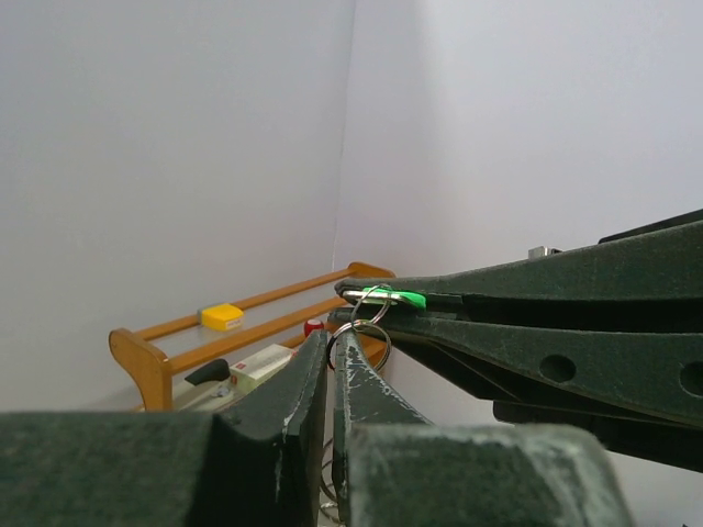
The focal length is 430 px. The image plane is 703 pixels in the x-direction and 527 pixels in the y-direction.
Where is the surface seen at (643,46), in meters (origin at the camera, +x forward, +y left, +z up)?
(0.612, -0.414, 0.320)

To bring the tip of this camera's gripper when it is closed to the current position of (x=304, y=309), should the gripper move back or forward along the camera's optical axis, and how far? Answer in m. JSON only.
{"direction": "forward", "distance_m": 0.494}

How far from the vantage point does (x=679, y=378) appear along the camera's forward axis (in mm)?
101

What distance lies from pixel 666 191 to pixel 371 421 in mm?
749

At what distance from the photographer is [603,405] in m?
0.127

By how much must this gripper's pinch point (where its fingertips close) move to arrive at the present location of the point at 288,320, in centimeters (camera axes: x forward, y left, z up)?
(45.2, 8.8, -4.9)

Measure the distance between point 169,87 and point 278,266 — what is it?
1.221 feet

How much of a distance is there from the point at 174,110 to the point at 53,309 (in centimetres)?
30.5

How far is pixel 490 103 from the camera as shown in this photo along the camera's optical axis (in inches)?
29.07

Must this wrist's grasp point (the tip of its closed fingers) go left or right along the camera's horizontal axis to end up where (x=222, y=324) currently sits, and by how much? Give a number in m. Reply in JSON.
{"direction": "left", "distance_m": 0.163}

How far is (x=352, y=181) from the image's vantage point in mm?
922

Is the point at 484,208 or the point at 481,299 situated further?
the point at 484,208

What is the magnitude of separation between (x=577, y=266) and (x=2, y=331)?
59.9 centimetres

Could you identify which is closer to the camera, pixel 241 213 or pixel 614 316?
pixel 614 316

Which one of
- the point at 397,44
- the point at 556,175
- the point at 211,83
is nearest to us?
the point at 211,83

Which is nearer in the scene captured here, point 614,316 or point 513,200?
point 614,316

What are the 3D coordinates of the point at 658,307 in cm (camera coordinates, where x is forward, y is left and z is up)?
(11.3, -8.0, -1.1)

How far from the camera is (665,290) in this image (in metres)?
0.109

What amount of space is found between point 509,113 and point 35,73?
66.5 cm

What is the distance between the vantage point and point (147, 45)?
0.543 m

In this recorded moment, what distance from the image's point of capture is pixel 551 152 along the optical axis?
2.280ft

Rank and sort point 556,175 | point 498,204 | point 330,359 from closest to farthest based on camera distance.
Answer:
1. point 330,359
2. point 556,175
3. point 498,204

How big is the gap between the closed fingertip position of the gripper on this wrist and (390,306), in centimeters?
2.3

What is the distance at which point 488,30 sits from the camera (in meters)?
0.725

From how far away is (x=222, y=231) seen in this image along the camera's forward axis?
710mm

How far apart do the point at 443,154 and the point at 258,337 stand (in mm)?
488

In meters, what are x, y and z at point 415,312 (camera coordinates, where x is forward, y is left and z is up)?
(0.147, -0.020, -0.015)
